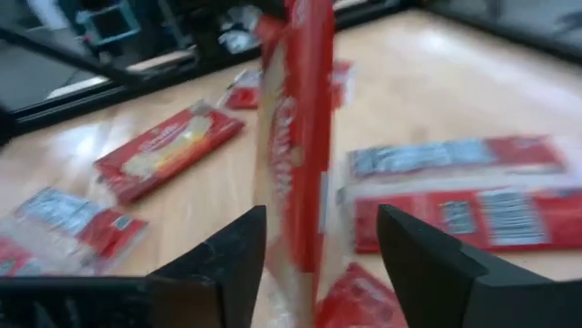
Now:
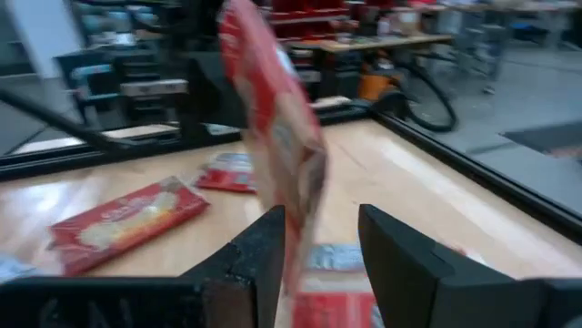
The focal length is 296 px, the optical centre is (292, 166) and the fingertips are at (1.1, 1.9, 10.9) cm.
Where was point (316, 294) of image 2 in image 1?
[373, 199]
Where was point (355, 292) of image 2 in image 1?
[425, 192]
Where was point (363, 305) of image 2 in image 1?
[436, 204]
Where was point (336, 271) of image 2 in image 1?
[398, 173]
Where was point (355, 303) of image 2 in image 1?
[425, 203]
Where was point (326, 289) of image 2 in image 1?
[386, 192]
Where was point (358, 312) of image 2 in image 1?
[430, 211]
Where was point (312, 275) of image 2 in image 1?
[367, 180]
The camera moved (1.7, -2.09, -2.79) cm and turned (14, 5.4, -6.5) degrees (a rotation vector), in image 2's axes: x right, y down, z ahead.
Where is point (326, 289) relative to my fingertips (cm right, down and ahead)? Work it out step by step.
In image 1: (386, 192)
Lens distortion: small
Without the rotation = (386, 192) rotated by (-14, -5.4, 6.5) degrees = (353, 276)
Shift in x = 353 − 326 = 27 px
Pixels from centre = 353 − 292 = 61 px
Depth = (focal length × move right − pixels from centre × move ahead) / shift = (296 × 1.7 − 61 × (-2.79)) / 27 = (503.2 − (-170.19)) / 27 = 673.39 / 27 = 24.9 cm
Right of the camera = (x − centre x) × depth / focal length = (326 − 292) × 24.9 / 296 = 2.9 cm
Down from the camera = (y − centre y) × depth / focal length = (289 − 166) × 24.9 / 296 = 10.3 cm
From the fingertips = (right, down, depth) − fingertips = (2.9, 10.3, 24.9) − (1.1, 1.9, 10.9) = (1.8, 8.4, 14.0) cm
Between the fingers? no
